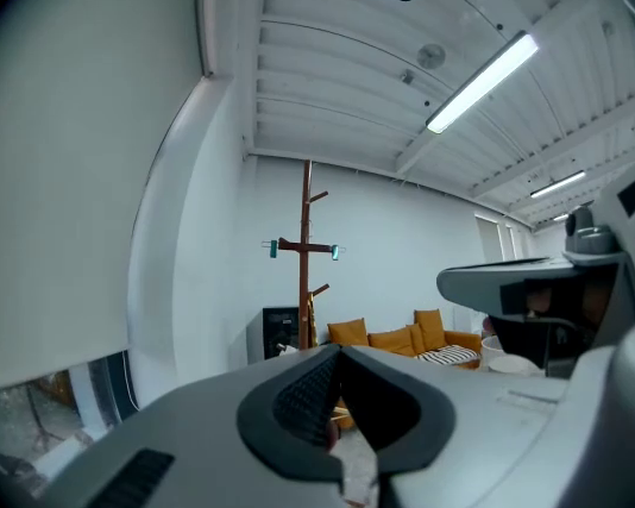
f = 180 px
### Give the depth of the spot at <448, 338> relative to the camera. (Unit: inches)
69.1 in

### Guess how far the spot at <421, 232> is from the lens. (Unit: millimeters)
2319 mm

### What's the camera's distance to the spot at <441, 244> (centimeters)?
236.4 cm

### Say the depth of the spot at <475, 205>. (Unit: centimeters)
285.6 cm

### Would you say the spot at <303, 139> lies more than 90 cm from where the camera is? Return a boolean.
True

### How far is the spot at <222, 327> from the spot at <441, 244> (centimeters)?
294.4 cm

